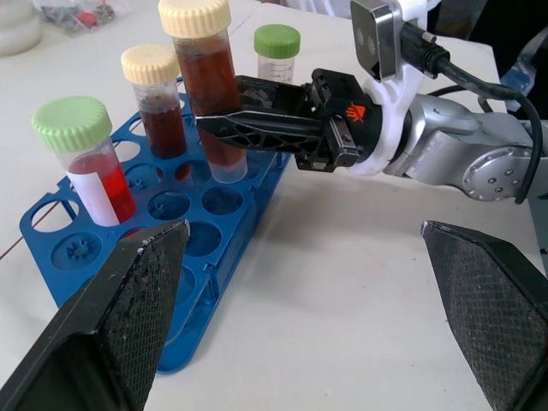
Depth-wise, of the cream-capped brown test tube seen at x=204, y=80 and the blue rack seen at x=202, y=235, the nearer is the cream-capped brown test tube.
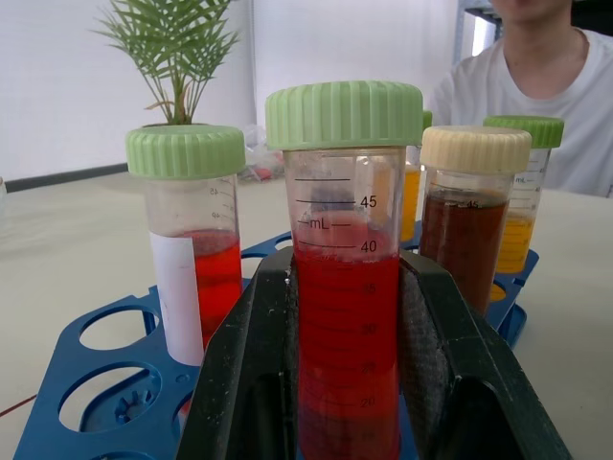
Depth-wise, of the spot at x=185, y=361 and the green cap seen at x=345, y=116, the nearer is the green cap seen at x=345, y=116.
